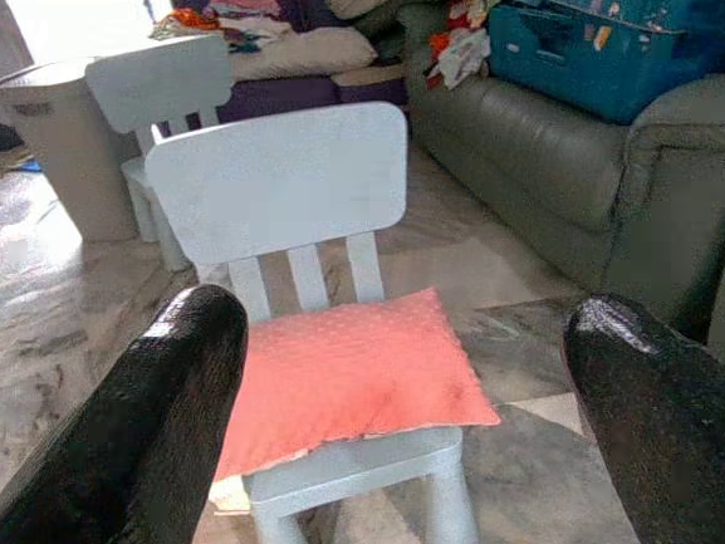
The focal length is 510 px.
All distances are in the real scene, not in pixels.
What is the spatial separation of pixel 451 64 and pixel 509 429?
1.09 m

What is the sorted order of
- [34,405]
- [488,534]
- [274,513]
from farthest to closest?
[34,405] → [488,534] → [274,513]

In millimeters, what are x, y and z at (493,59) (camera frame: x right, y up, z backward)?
(361, 584, -1407)

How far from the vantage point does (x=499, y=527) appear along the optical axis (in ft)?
2.77

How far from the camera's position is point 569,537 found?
0.82 metres

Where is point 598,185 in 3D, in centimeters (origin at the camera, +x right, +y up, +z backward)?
(46.9, 17.2, -100.5)

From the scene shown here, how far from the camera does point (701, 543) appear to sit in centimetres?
6.5

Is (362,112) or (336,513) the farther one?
(336,513)

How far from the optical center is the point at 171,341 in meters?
0.08

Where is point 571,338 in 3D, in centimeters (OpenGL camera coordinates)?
(4.0, -1.3, -9.6)

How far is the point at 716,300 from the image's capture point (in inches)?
34.10

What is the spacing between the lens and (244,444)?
0.61 metres

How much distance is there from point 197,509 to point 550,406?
3.456 ft

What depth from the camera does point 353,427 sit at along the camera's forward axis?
2.058ft

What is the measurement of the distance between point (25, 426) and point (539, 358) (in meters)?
1.15

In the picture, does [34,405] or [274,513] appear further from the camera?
[34,405]

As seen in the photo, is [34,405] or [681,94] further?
[34,405]

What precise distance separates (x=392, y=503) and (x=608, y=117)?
2.814ft

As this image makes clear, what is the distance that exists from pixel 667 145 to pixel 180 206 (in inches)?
31.50

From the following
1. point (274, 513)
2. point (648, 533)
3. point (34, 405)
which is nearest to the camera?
point (648, 533)

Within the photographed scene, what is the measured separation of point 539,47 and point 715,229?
1.997ft

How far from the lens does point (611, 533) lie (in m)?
0.81

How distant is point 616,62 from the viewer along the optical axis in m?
0.98
